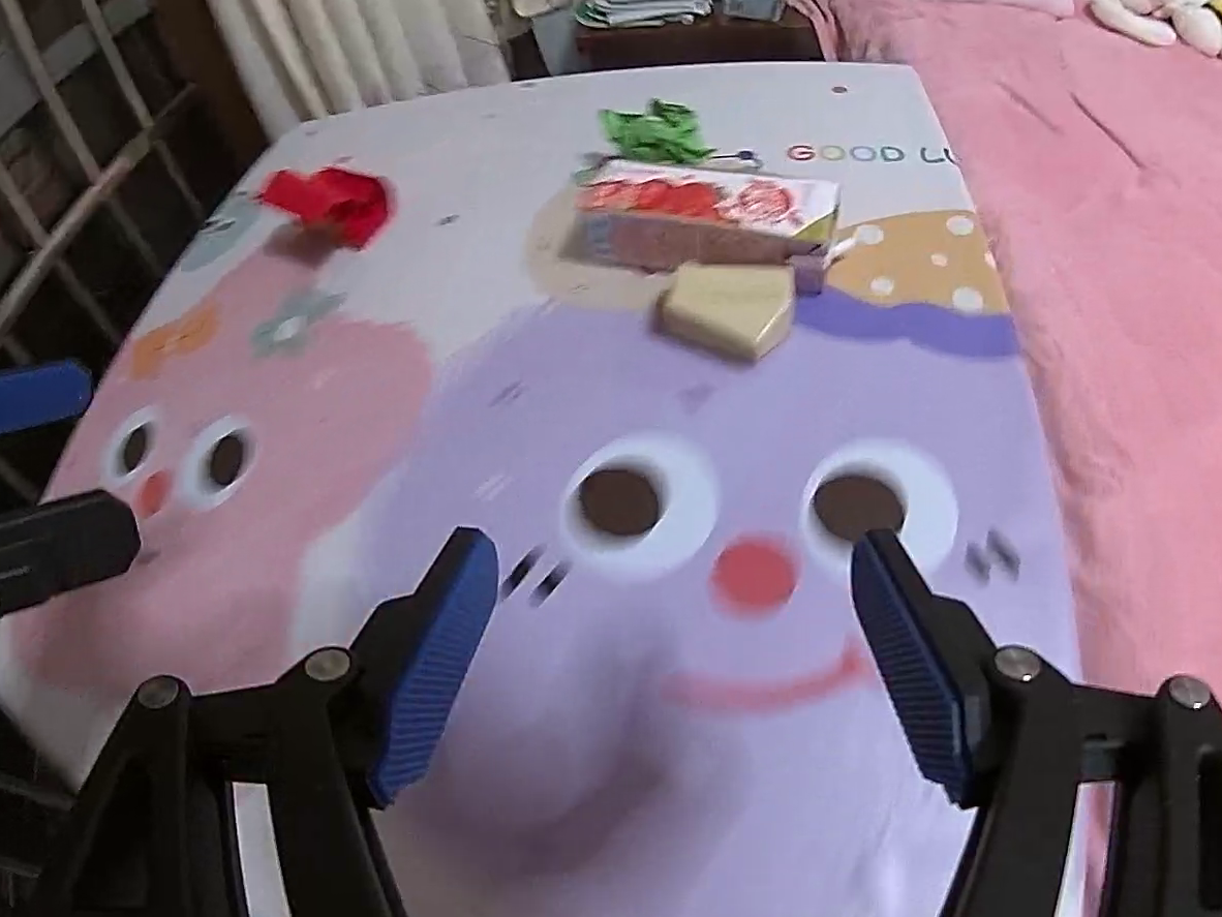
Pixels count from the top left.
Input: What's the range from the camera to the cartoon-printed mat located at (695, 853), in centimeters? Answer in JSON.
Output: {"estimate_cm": 18.3}
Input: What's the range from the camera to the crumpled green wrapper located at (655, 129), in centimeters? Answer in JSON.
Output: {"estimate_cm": 40.4}
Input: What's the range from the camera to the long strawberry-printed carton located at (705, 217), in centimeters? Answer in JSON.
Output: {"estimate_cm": 33.8}
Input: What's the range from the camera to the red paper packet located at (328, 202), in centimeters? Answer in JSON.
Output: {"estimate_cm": 40.0}
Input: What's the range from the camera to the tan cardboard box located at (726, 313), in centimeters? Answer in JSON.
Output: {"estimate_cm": 31.7}
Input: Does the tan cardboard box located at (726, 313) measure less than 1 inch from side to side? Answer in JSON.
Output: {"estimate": false}
